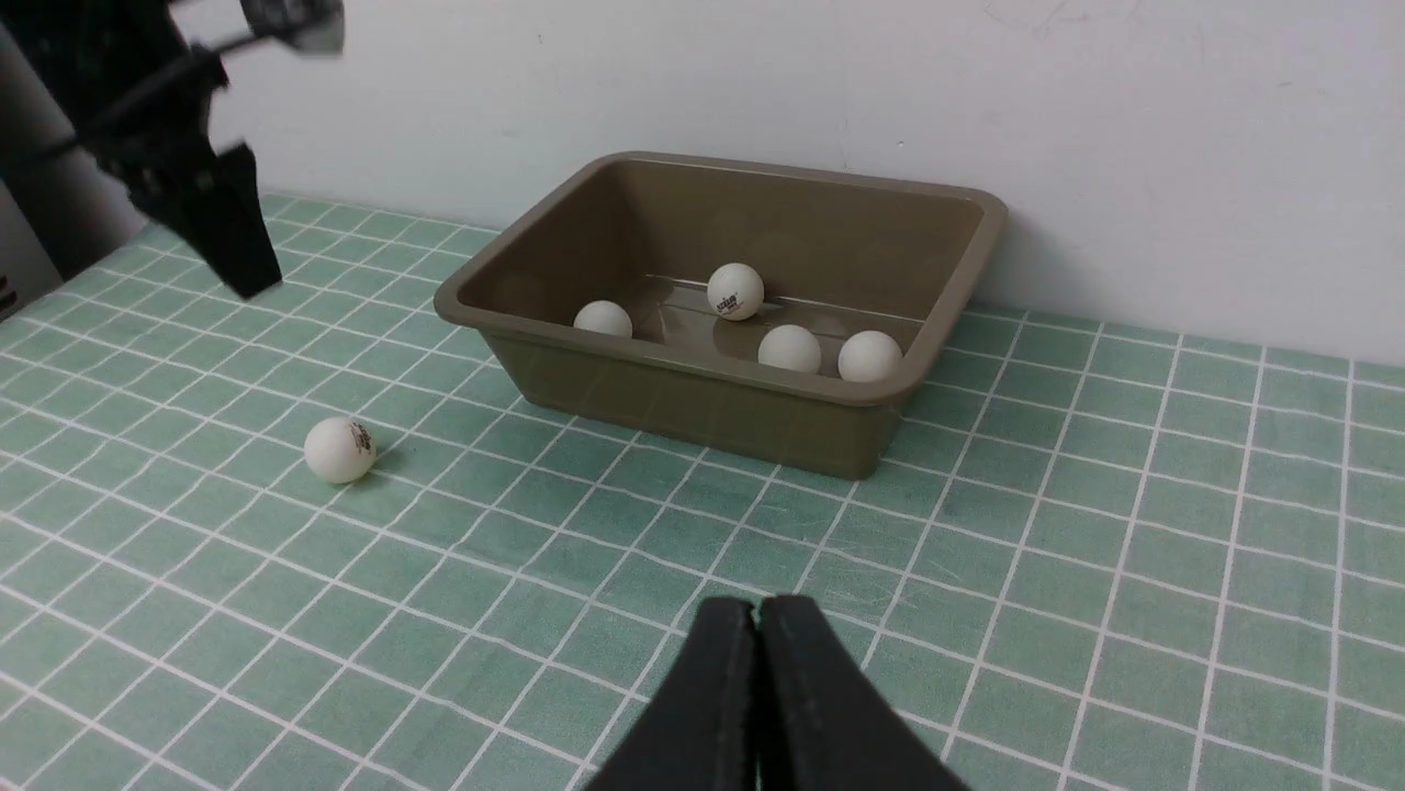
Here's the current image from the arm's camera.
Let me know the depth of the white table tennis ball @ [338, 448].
60.5 cm
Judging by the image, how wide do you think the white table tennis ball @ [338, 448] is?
4.1 cm
